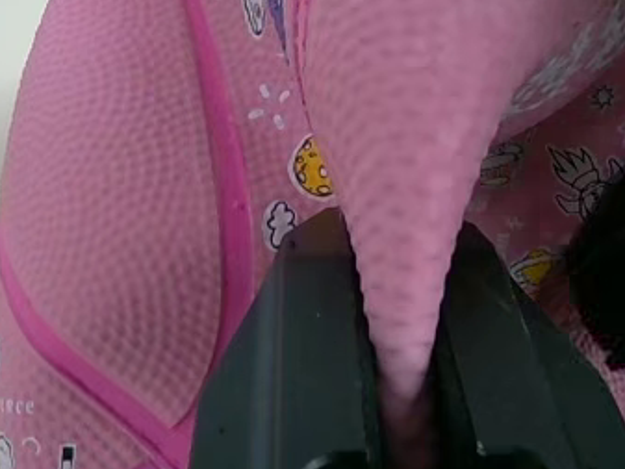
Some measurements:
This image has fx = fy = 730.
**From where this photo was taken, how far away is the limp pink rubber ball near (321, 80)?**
Approx. 7.2 cm

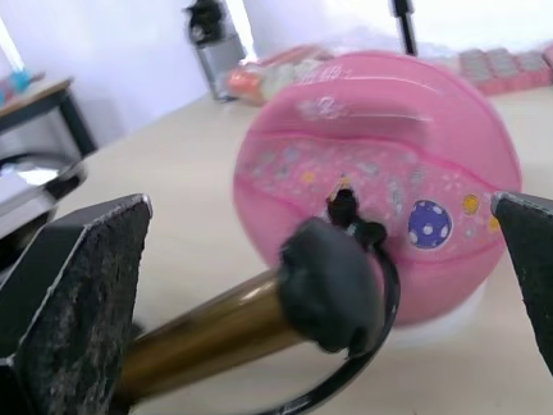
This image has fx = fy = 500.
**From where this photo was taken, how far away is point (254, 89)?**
Approx. 79.5 cm

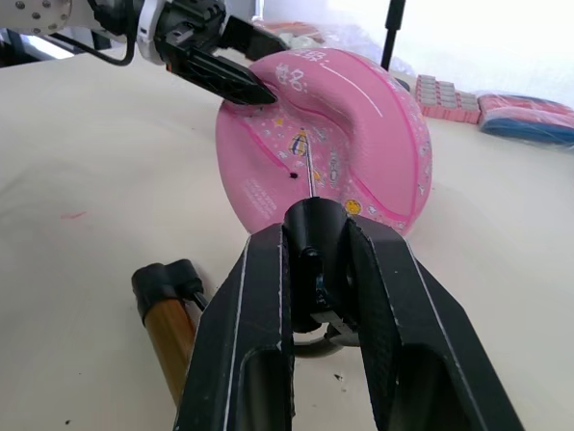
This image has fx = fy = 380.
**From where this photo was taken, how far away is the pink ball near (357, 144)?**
Approx. 23.8 cm

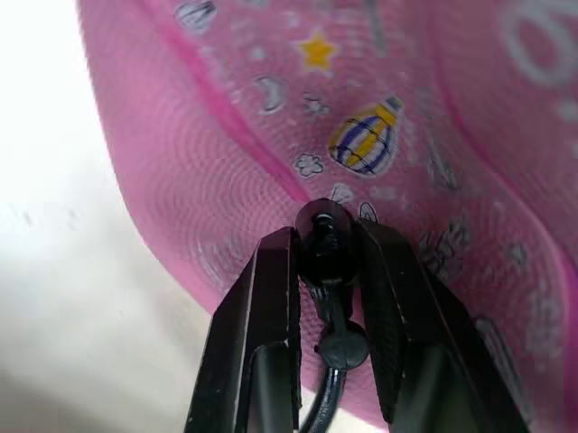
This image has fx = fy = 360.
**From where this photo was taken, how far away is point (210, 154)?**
Approx. 9.0 cm

